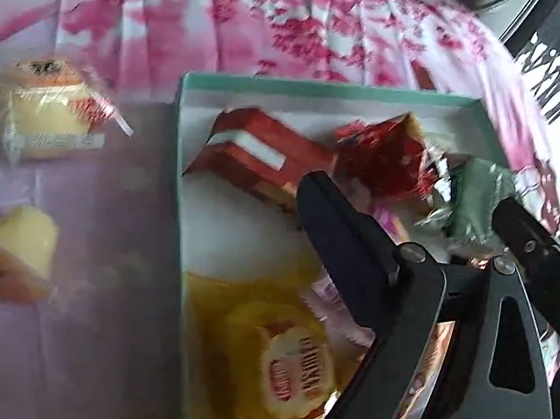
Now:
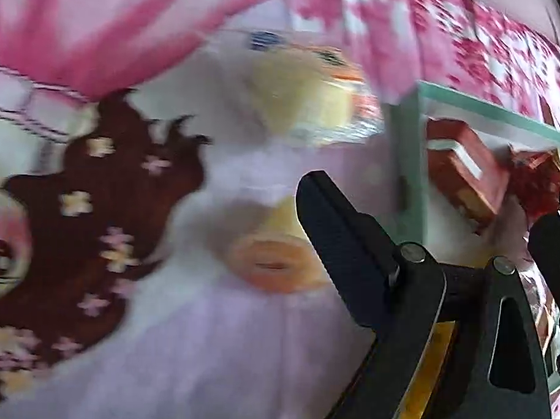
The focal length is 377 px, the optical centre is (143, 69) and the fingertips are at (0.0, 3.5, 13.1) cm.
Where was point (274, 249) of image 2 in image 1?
out of view
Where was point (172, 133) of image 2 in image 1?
out of view
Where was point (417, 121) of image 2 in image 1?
[179, 116]
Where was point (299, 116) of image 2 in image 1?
[7, 129]
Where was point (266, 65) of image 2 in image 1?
out of view
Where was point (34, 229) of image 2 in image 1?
out of view
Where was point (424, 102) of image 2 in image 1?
[196, 95]
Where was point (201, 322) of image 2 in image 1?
out of view
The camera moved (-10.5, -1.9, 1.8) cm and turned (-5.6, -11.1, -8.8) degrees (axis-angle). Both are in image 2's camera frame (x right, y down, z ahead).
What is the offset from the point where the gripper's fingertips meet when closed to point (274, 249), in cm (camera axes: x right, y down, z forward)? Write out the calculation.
Same point in image 1: out of view, so can't triangulate
Estimated depth ≈ 13.5 cm
Right of the camera ≈ 5.4 cm
Down from the camera ≈ 7.3 cm
Offset = (right, down, depth) - fingertips = (5.4, 7.3, 13.5) - (0.0, 3.5, 13.1) = (5.4, 3.8, 0.4) cm
Would the fingertips close on that exact spot? no
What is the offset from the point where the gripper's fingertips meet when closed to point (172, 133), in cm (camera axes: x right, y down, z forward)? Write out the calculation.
Same point in image 1: out of view, so can't triangulate
Estimated depth ≈ 19.2 cm
Right of the camera = (x - centre x) · depth / focal length = (172 - 143) · 19.2 / 377 = 1.5 cm
Down from the camera = (y - centre y) · depth / focal length = (133 - 69) · 19.2 / 377 = 3.3 cm
Offset = (right, down, depth) - fingertips = (1.5, 3.3, 19.2) - (0.0, 3.5, 13.1) = (1.5, -0.2, 6.1) cm
Would the fingertips close on that exact spot? no
